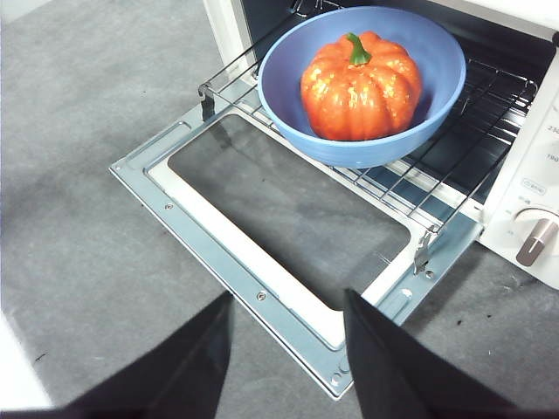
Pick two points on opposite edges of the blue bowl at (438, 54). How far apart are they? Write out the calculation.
Physical size ≈ 13.0 cm
Opposite edges: (284, 136), (441, 27)
Size in the image = √((441 - 284)² + (136 - 27)²) = 191 px
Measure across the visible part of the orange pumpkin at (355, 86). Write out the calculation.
Physical size ≈ 7.9 cm
Opposite edges: (300, 93), (420, 78)
Size in the image = √((420 - 300)² + (93 - 78)²) = 121 px
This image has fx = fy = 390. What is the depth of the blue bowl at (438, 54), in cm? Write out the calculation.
Depth = focal length · physical size / size in the image = 390 · 13.0 / 191 = 26.5 cm
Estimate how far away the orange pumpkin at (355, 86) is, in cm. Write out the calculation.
Depth = focal length · physical size / size in the image = 390 · 7.9 / 121 = 25.5 cm
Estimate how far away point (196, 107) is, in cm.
40.8
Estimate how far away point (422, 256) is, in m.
0.280
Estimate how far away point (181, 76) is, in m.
0.507
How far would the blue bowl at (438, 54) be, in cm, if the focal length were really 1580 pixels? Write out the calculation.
Depth = focal length · physical size / size in the image = 1580 · 13.0 / 191 = 107.5 cm
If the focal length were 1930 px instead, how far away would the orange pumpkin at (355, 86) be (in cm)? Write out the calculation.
Depth = focal length · physical size / size in the image = 1930 · 7.9 / 121 = 126.0 cm
